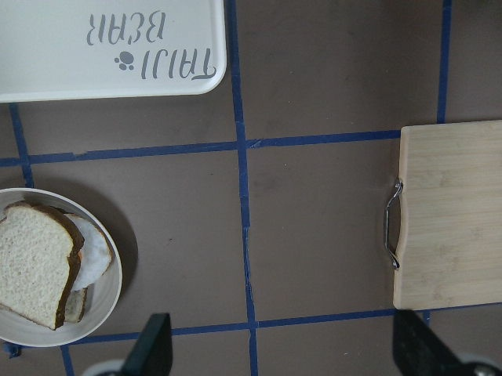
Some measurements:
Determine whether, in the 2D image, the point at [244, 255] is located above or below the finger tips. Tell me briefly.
In the 2D image, the point at [244, 255] is above the finger tips.
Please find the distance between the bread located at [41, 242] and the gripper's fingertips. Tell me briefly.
Something like 32.7 centimetres.
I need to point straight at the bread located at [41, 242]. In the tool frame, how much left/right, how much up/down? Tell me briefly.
Move 23.7 centimetres left and 2.5 centimetres down.
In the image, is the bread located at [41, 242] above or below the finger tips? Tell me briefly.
In the image, the bread located at [41, 242] is above the finger tips.
